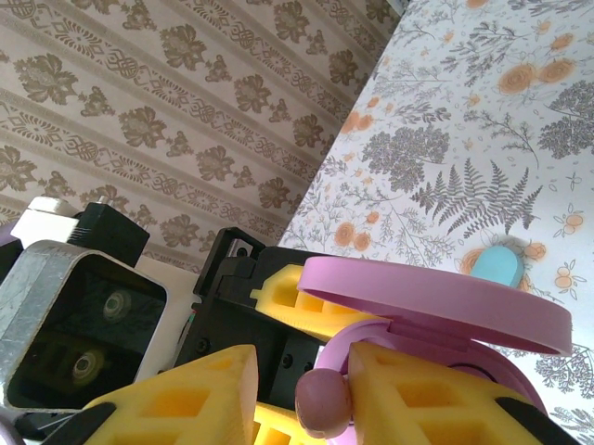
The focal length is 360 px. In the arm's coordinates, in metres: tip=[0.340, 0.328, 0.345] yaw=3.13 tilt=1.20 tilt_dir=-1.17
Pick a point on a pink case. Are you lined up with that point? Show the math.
Pink case: pixel (436, 311)
Where the gripper would land if lowered vertically: (330, 365)
Gap right in the image ≈ 0.041 m
Gap up in the image ≈ 0.000 m
Image right, in the arm's axes = (cos(yaw), sin(yaw)) = (cos(3.13), sin(3.13)) = (-1.000, 0.012)
Image up, in the arm's axes = (-sin(yaw), cos(yaw)) = (-0.012, -1.000)
Move = gap right × image right + gap up × image up = 0.041 × (-1.000, 0.012) + 0.000 × (-0.012, -1.000) = (-0.041, 0.000) m
Goal = tip + move = (0.340, 0.328) + (-0.041, 0.000) = (0.299, 0.328) m
Distance to move = √((-0.041)² + 0.000²) = 0.041 m
Lined up (within 0.02 m)? 0.041 ≥ 0.02, so no
